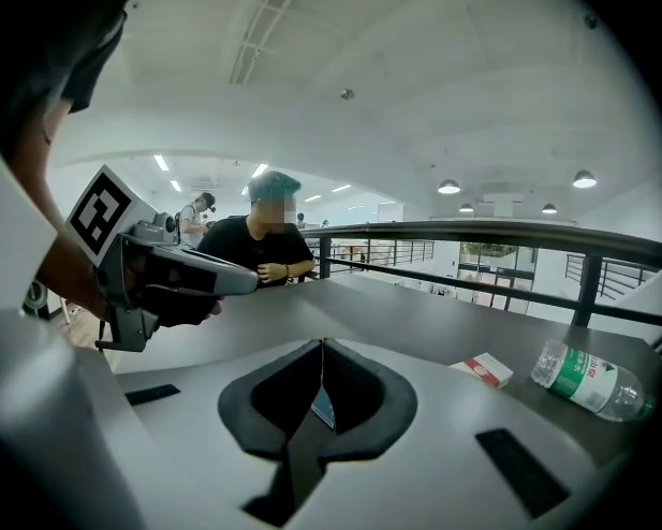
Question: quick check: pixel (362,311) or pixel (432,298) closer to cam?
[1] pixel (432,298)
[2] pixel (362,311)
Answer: 2

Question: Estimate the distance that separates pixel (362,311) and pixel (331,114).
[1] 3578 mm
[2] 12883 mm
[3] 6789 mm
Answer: 1

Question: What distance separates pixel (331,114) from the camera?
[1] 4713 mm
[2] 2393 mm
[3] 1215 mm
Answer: 2

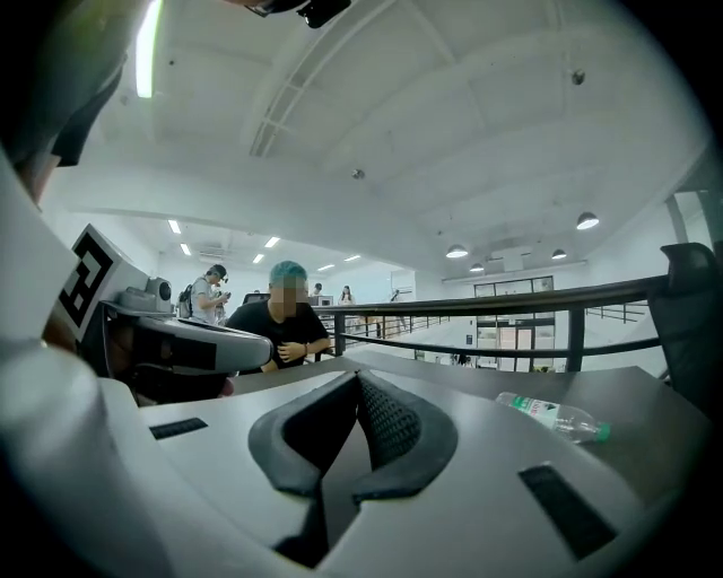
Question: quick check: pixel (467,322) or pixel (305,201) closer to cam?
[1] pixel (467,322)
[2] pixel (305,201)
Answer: 2

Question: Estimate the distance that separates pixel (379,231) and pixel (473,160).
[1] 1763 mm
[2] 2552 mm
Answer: 2

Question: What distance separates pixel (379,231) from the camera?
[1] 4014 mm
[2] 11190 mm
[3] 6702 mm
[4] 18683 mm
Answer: 1

